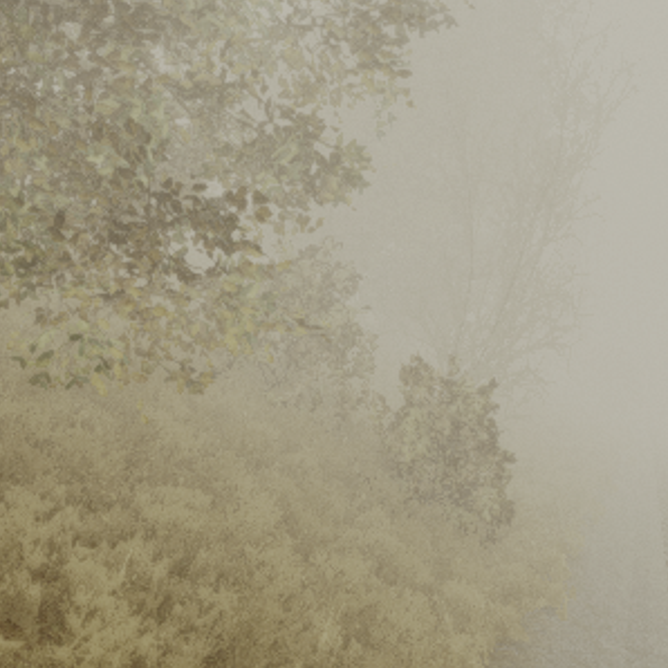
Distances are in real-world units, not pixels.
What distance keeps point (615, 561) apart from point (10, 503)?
10.5 meters

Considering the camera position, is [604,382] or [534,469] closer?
[534,469]

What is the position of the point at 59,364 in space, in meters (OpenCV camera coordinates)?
(-2.38, 0.26, 6.35)

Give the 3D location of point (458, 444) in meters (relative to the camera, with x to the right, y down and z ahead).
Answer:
(1.98, 1.74, 11.29)

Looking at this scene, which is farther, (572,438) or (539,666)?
(572,438)

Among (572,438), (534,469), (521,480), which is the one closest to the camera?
(521,480)

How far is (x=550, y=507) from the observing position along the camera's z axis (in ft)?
47.0

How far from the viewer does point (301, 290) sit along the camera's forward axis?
13.4 metres

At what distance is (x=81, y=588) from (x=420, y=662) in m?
2.86

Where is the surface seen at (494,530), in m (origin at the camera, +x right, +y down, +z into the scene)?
(2.46, 2.97, 10.92)

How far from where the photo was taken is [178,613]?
590 cm

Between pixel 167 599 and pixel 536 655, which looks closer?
pixel 167 599

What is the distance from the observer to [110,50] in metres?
6.98

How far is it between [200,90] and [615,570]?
33.2 ft

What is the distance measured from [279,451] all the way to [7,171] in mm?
5432

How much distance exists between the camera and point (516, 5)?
25326 mm

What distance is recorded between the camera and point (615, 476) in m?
25.2

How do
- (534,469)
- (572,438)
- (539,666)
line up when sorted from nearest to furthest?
(539,666) < (534,469) < (572,438)

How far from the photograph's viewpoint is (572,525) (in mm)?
14147

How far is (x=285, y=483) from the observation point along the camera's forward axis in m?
8.69

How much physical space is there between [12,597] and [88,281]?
275cm

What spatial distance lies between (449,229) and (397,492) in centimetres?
2056
